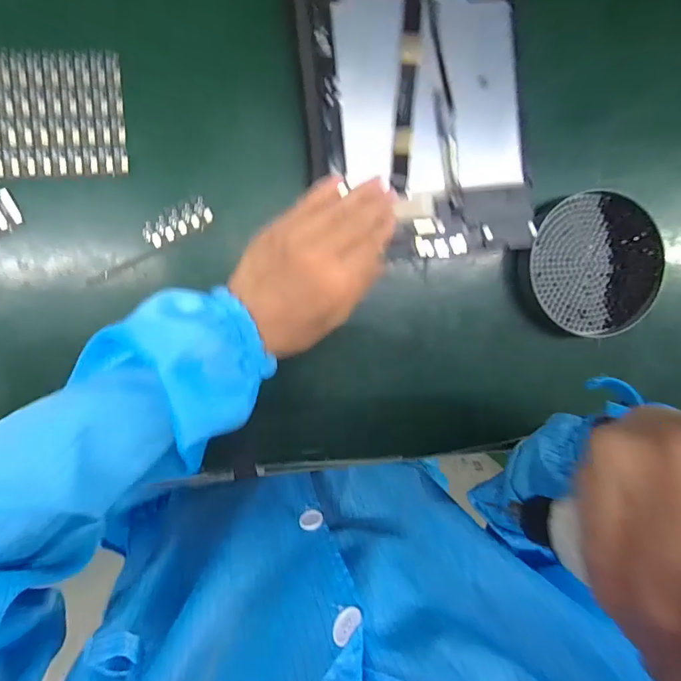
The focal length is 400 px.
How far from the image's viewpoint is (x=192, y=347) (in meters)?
0.21

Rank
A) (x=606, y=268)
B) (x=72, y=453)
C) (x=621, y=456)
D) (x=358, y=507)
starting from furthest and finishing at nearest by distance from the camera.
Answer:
1. (x=358, y=507)
2. (x=606, y=268)
3. (x=72, y=453)
4. (x=621, y=456)

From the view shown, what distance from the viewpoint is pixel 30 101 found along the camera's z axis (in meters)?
0.25

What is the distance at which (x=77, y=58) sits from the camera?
254 millimetres

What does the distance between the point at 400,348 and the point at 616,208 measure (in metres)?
0.20

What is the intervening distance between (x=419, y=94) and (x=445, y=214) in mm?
86

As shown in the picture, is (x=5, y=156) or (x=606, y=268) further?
(x=606, y=268)

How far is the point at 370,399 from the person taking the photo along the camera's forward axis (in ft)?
1.06

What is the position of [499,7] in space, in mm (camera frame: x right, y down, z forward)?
(113, -238, 277)

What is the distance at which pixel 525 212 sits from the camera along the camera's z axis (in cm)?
30.0

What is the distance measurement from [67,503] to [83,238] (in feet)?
0.56

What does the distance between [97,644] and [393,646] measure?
0.15 m

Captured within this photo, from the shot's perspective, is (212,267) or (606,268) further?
(606,268)

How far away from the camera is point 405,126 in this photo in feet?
0.91

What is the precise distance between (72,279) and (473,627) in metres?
0.34

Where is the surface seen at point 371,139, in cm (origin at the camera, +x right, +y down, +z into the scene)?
(2.1, -14.0, 27.2)

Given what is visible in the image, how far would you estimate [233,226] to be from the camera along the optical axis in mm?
285

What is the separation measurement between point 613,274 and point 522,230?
0.297ft

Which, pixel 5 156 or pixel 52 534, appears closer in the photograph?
pixel 52 534

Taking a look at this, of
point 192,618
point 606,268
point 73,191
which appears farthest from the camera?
point 606,268

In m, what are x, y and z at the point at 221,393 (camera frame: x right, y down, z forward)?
(-0.069, 0.030, 0.232)

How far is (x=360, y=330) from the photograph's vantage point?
314 mm

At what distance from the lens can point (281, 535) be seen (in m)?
0.33
